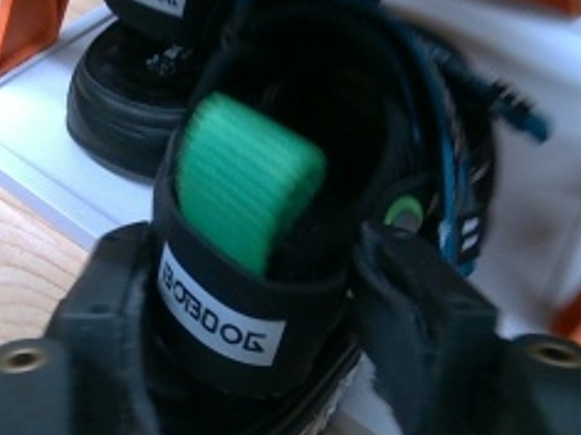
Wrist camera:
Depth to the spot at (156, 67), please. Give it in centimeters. 19.5 cm.
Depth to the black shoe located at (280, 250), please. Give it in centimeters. 8.5 cm.
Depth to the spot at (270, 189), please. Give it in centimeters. 8.0 cm.
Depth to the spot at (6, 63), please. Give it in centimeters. 22.1 cm.
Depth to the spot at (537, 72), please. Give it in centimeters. 27.5 cm.
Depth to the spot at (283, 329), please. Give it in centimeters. 8.4 cm.
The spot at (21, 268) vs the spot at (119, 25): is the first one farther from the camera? No.
